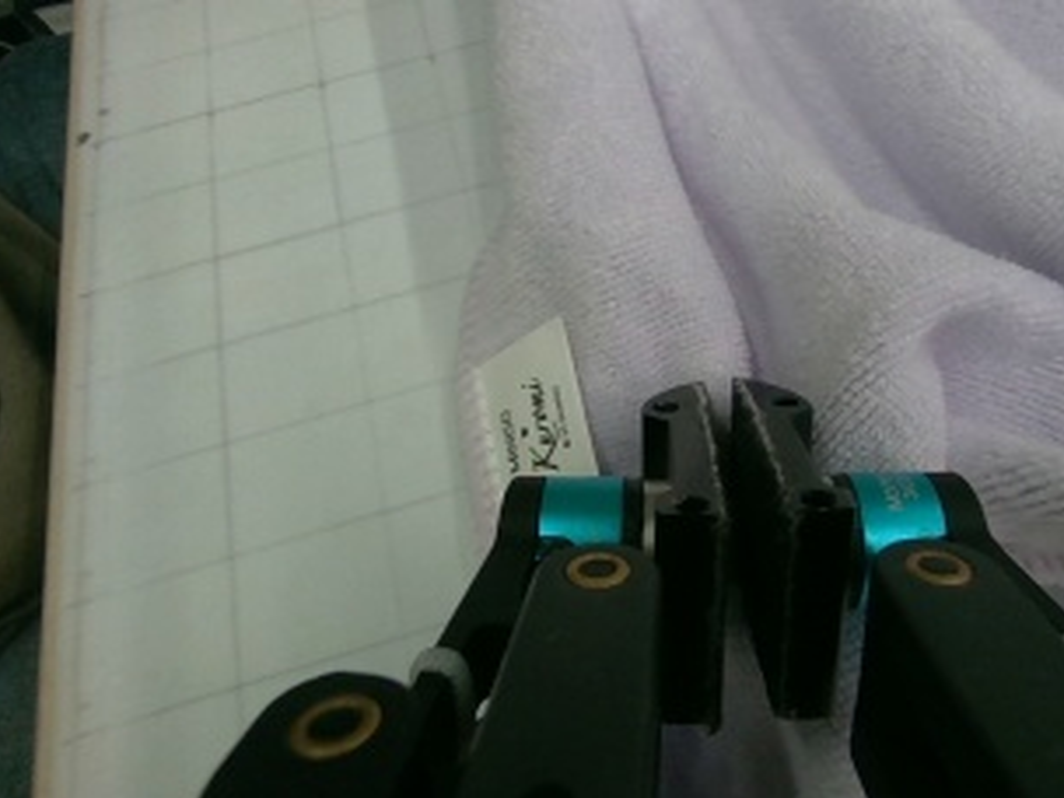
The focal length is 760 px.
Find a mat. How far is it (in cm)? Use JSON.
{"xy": [250, 264], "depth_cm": 13.7}
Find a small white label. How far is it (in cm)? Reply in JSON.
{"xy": [533, 425], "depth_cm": 10.0}
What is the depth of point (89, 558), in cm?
11.4
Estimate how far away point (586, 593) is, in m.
0.067
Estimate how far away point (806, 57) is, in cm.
15.3
